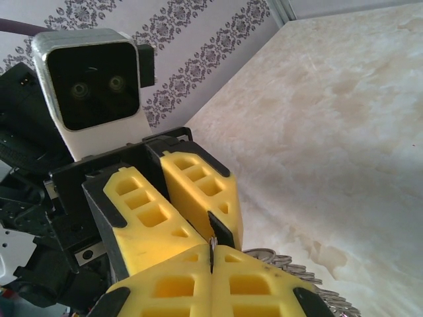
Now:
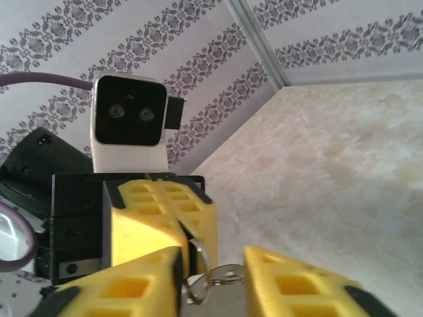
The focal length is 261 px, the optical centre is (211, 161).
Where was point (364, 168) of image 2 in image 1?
[379, 103]
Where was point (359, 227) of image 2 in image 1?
[372, 166]
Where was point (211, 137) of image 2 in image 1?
[209, 81]
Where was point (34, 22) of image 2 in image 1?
out of view
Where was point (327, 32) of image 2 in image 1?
out of view
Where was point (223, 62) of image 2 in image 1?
out of view
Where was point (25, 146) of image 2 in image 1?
moved
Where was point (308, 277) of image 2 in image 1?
on the gripper
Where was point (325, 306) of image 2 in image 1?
on the gripper
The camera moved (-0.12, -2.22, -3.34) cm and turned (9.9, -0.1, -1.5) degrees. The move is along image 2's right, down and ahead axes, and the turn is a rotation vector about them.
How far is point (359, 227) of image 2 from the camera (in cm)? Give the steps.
Match in image 1: (372, 166)
Lens distortion: small
With the camera's turn undone = (372, 166) rotated by (-9.9, 0.1, 1.5) degrees = (375, 216)
Shift in x = 375 - 359 = 16 px
Pixels from centre = 375 - 211 = 164 px
Depth = (focal length * move right - pixels from centre * move ahead) / shift = (261 * (-0.12) - 164 * (-3.34)) / 16 = (-31.32 - (-547.76)) / 16 = 516.44 / 16 = 32.3 cm
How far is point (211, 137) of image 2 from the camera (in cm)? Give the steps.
Match in image 1: (209, 81)
Lens distortion: small
With the camera's turn undone = (209, 81) rotated by (-9.9, 0.1, 1.5) degrees = (211, 128)
Shift in y = 128 - 137 = -9 px, too small to triangulate
Estimated depth ~ 80.2 cm
